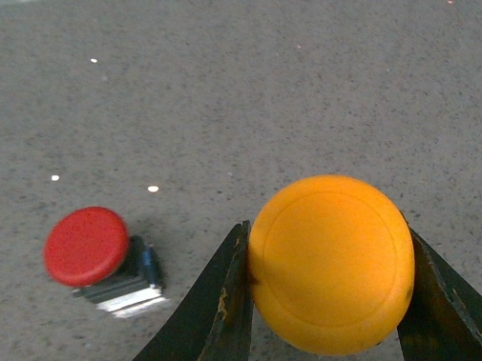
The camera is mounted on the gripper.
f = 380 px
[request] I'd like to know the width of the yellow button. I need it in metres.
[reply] 0.03
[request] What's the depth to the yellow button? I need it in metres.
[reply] 0.08
